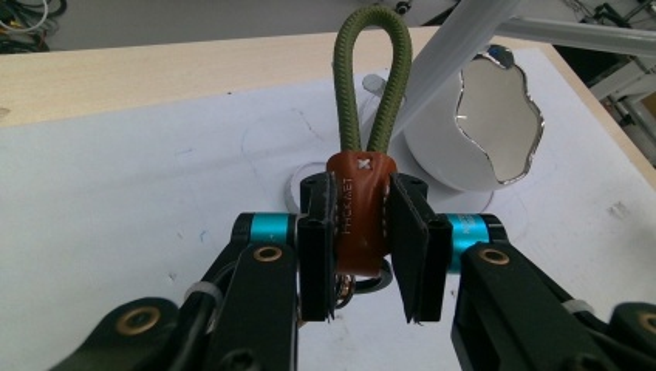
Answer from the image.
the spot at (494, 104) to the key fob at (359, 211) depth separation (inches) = 9.3
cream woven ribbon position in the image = Cream woven ribbon not visible.
